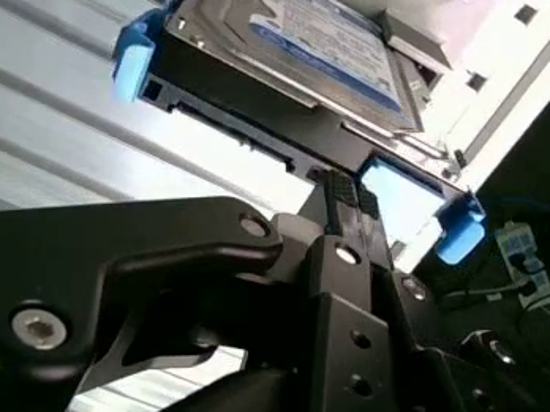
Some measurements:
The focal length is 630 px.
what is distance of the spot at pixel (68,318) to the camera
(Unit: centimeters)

7.5 cm

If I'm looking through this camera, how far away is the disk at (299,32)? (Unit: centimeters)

22.6 cm

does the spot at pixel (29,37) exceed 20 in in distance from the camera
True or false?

False

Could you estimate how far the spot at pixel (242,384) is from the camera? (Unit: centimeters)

8.5 cm

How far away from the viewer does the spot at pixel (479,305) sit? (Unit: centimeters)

141.6 cm

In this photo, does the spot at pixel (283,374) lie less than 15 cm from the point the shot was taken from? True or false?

True

